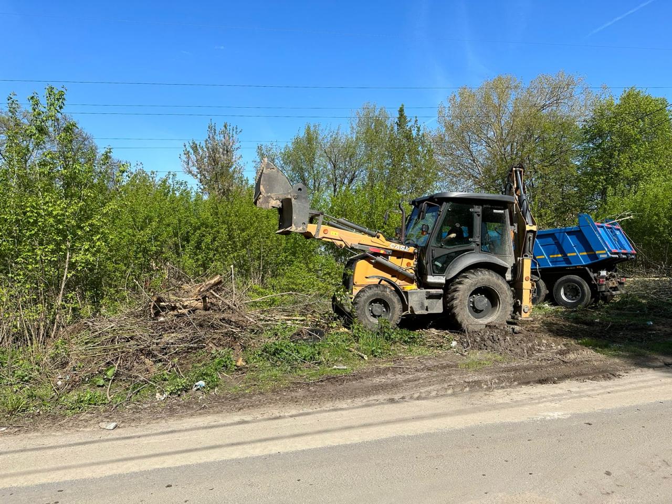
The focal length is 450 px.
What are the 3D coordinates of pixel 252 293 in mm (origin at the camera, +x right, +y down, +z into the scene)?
(-1810, 891, 9719)

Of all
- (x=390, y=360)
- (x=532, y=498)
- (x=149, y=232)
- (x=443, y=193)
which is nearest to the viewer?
(x=532, y=498)

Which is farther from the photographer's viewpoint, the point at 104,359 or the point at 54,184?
the point at 54,184

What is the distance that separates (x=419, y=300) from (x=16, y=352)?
6.55 m

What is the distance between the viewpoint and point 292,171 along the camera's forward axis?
101 feet

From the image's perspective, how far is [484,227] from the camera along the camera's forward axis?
8.73 metres

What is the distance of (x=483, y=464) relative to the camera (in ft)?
12.3

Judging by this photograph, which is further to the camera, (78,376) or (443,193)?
(443,193)

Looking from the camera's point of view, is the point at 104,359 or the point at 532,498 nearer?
the point at 532,498

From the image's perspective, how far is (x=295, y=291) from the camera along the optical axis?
10070mm

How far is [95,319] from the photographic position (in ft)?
23.8

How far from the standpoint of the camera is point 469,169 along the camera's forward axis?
1139 inches

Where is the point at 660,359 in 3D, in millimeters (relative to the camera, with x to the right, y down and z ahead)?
(4954, 1646, 6859)

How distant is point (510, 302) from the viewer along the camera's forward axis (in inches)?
340

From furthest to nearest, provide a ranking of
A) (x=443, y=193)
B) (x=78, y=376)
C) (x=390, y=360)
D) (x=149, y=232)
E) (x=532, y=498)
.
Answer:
(x=149, y=232), (x=443, y=193), (x=390, y=360), (x=78, y=376), (x=532, y=498)

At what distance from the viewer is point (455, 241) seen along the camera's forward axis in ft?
28.3

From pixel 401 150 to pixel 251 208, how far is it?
17.3 meters

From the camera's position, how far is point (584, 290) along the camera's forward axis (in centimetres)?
1255

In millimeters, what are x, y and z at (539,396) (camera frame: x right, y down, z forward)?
(2457, 1740, 5430)

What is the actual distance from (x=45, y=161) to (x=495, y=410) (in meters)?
7.62

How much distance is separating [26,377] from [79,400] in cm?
112

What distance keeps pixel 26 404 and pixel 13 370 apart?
50.5 inches

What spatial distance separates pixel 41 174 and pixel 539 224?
24337mm
